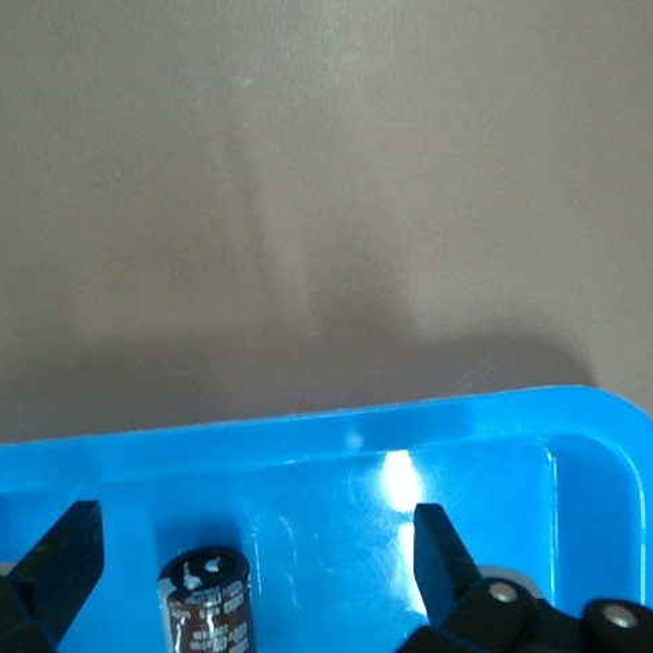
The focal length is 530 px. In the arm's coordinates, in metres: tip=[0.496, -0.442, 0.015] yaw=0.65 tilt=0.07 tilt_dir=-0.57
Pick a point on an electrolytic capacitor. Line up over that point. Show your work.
Electrolytic capacitor: pixel (207, 607)
Spot straight below the gripper: (260, 500)
Gap right in the picture ~ -0.016 m
Gap up in the picture ~ -0.021 m
Picture right, in the arm's axes = (cos(yaw), sin(yaw)) = (cos(0.65), sin(0.65)) = (0.796, 0.605)
Picture up, in the arm's axes = (-sin(yaw), cos(yaw)) = (-0.605, 0.796)
Move = gap right * picture right + gap up * picture up = -0.016 * (0.796, 0.605) + (-0.021) * (-0.605, 0.796) = (0.000, -0.026) m
New position = tip + move = (0.496, -0.442) + (0.000, -0.026) = (0.496, -0.468) m
Length of the move = sqrt(0.000**2 + (-0.026)**2) = 0.026 m
Lined up already (within 0.02 m)? 0.026 >= 0.02, so no
